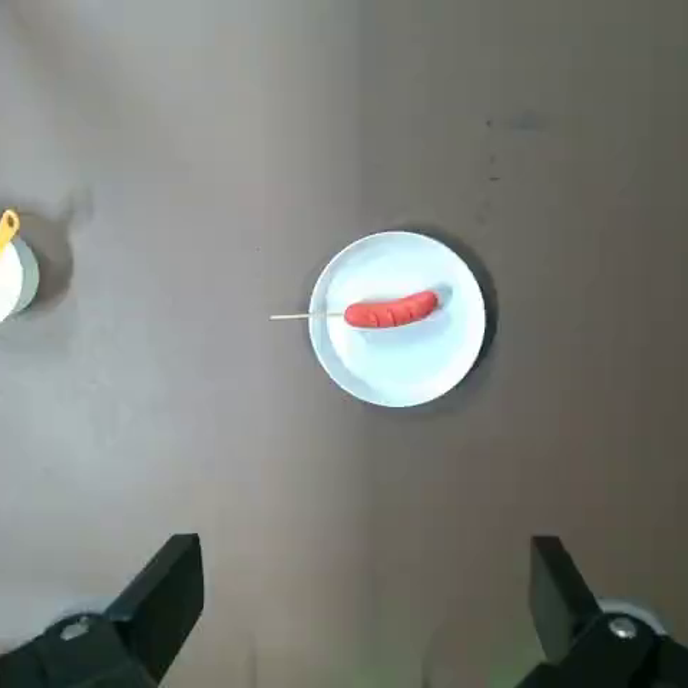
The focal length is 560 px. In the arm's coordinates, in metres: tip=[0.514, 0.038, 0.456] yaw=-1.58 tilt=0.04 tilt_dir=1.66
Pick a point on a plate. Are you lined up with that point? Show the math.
Plate: pixel (409, 364)
Spot straight below the gripper: (411, 347)
Gap right in the picture ≈ -0.002 m
Gap up in the picture ≈ -0.019 m
Picture right, in the arm's axes = (cos(yaw), sin(yaw)) = (cos(-1.58), sin(-1.58)) = (-0.009, -1.000)
Picture up, in the arm's axes = (-sin(yaw), cos(yaw)) = (1.000, -0.009)
Move = gap right × picture right + gap up × picture up = -0.002 × (-0.009, -1.000) + (-0.019) × (1.000, -0.009) = (-0.019, 0.002) m
Target = tip + move = (0.514, 0.038) + (-0.019, 0.002) = (0.495, 0.040) m
Length of the move = √((-0.019)² + 0.002²) = 0.019 m
Lined up (within 0.02 m)? 0.019 < 0.02, so yes
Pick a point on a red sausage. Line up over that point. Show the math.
Red sausage: pixel (374, 314)
Spot straight below the gripper: (411, 347)
Gap right in the picture ≈ -0.035 m
Gap up in the picture ≈ 0.037 m
Picture right, in the arm's axes = (cos(yaw), sin(yaw)) = (cos(-1.58), sin(-1.58)) = (-0.009, -1.000)
Picture up, in the arm's axes = (-sin(yaw), cos(yaw)) = (1.000, -0.009)
Move = gap right × picture right + gap up × picture up = -0.035 × (-0.009, -1.000) + 0.037 × (1.000, -0.009) = (0.037, 0.035) m
Target = tip + move = (0.514, 0.038) + (0.037, 0.035) = (0.551, 0.073) m
Length of the move = √(0.037² + 0.035²) = 0.051 m
Lined up before moving (within 0.02 m)? 0.051 ≥ 0.02, so no
